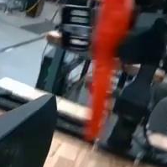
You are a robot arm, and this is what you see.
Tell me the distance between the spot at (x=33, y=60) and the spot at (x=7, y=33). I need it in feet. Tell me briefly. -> Straight line: 3.4 feet.
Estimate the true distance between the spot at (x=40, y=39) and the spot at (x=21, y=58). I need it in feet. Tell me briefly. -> Close to 3.9 feet.
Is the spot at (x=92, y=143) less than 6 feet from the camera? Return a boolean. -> true
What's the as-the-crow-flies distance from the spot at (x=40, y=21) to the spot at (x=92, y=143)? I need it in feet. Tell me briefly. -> It comes to 17.9 feet.
